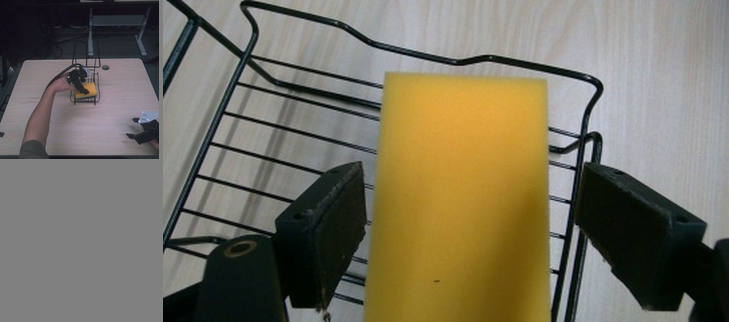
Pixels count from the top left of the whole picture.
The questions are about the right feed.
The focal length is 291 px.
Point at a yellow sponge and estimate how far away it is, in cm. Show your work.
Position in the image: (461, 201)
Endpoints: (376, 197), (548, 197)
Size in the image = 548 - 376 = 172 px
True size ~ 6.7 cm
Distance from the camera = focal length * true size / size in the image = 291 * 6.7 / 172 = 11.3 cm
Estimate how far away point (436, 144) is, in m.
0.116
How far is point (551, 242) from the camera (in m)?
0.175
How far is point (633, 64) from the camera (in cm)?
19.9
